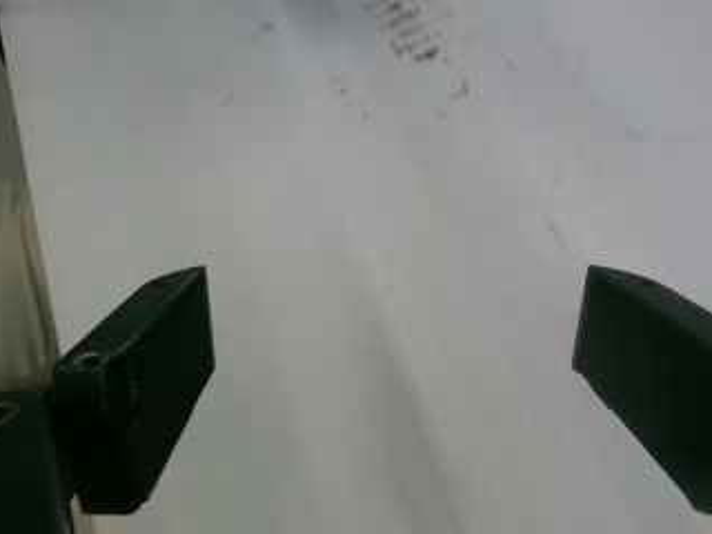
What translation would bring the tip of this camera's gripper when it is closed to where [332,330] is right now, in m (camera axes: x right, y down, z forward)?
(-0.018, 0.022, 0.107)

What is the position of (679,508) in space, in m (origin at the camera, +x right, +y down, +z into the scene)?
(0.121, 0.090, 0.181)

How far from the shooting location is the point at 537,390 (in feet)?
0.663

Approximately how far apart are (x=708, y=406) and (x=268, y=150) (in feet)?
0.760

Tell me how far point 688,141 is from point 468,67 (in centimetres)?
11.8

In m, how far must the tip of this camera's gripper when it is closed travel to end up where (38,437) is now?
0.073

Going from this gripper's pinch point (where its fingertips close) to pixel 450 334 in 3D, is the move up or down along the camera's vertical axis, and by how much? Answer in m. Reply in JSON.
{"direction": "down", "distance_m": 0.024}

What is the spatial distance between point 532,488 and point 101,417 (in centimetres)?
17.4

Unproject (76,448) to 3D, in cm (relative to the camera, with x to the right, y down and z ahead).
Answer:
(-3.9, 2.6, 6.7)

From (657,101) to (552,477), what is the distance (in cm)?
19.9

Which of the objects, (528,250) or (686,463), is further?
(528,250)

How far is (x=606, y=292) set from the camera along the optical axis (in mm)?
92

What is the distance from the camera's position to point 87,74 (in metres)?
0.298

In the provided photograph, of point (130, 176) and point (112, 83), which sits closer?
point (130, 176)

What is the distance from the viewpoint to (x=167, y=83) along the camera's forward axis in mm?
288

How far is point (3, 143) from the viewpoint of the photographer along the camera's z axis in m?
1.205

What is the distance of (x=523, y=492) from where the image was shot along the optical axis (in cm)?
18.8

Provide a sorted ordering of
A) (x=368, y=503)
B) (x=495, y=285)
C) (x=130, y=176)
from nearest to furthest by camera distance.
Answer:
(x=368, y=503)
(x=495, y=285)
(x=130, y=176)

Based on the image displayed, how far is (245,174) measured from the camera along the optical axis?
257 millimetres

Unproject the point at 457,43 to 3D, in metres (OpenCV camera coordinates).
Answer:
(0.059, -0.130, 0.282)

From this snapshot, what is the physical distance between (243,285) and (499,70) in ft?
0.604

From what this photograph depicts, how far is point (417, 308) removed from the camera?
0.723 feet

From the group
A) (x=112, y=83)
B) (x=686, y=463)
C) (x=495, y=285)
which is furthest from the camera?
(x=112, y=83)

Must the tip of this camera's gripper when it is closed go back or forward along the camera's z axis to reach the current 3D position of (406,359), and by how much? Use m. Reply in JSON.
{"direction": "forward", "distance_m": 0.099}

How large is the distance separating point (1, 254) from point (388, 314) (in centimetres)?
35.0

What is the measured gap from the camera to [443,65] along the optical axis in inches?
10.85

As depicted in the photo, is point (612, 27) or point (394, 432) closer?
point (394, 432)
